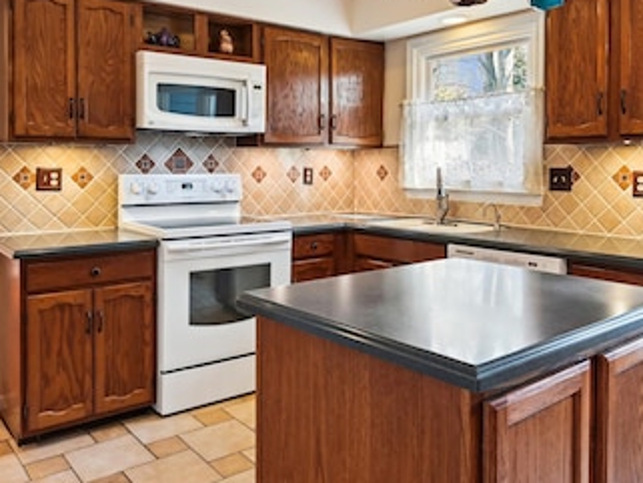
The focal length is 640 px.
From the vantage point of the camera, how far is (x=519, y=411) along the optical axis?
1199mm

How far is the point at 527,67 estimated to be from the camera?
11.9ft

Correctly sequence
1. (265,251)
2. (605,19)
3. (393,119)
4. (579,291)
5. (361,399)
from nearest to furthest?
(361,399) < (579,291) < (605,19) < (265,251) < (393,119)

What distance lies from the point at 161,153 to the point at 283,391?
254 cm

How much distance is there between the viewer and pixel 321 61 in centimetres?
413

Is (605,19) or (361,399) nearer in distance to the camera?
(361,399)

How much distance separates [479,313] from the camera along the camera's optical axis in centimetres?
146

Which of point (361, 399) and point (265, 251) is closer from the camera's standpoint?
point (361, 399)

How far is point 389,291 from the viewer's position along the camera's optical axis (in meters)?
1.68

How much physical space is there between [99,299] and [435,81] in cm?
255

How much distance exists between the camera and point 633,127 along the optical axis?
2.84 metres

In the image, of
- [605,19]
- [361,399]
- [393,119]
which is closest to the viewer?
[361,399]

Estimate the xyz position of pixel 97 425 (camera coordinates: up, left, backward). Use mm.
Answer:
(-895, 1098, -3154)

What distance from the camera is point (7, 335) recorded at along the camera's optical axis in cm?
310

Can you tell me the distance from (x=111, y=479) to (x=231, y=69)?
7.23 ft

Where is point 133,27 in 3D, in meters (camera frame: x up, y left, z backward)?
(1.14, 1.00, -3.30)

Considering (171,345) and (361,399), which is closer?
(361,399)

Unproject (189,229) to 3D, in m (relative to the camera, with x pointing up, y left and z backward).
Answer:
(0.07, 0.69, -3.30)

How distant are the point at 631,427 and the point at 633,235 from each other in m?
1.90

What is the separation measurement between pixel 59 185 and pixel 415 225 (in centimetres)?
206

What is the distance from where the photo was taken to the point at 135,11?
331cm

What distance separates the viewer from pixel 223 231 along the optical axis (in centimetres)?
333

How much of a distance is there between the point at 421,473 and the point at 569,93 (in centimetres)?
242
